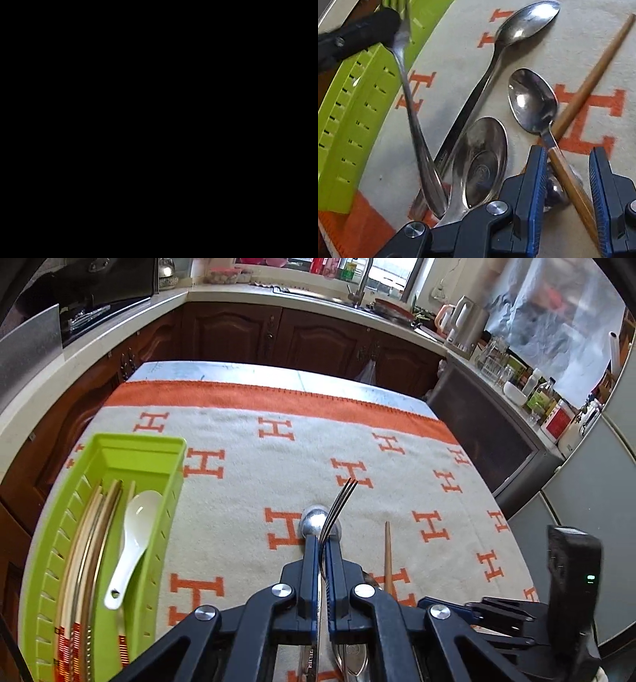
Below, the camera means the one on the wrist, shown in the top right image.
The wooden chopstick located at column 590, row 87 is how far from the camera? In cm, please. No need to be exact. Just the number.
15
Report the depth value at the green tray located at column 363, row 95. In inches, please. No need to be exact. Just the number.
10
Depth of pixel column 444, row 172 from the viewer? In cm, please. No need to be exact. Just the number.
19
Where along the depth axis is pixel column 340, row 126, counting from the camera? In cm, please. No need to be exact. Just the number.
25
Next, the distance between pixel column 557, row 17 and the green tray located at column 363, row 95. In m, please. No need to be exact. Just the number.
0.20
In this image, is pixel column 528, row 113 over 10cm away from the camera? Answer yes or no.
yes
